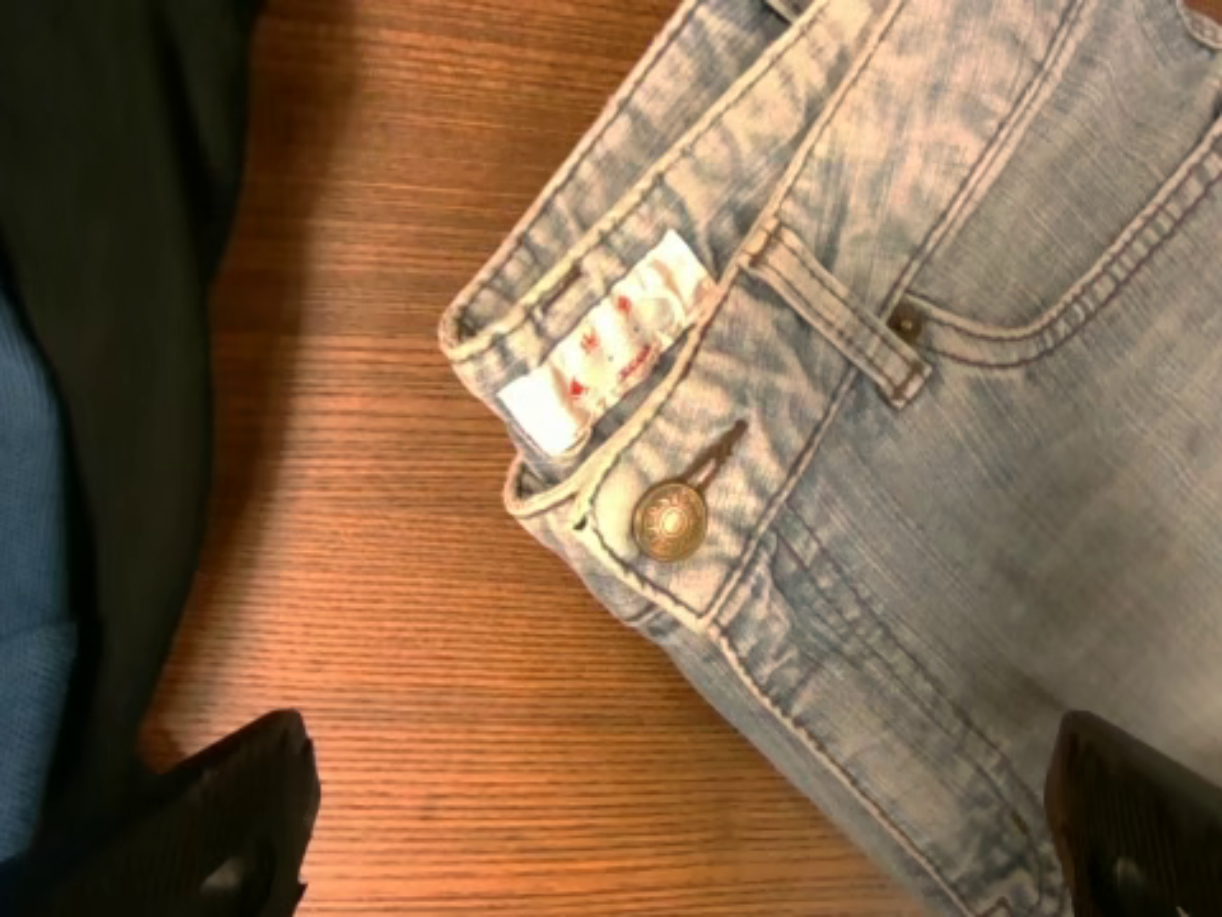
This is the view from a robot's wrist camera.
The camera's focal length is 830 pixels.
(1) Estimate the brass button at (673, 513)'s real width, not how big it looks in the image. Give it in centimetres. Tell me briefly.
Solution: Best guess: 1.6 centimeters.
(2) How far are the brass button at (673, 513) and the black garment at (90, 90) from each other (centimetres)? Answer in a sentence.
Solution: That's roughly 13.4 centimeters.
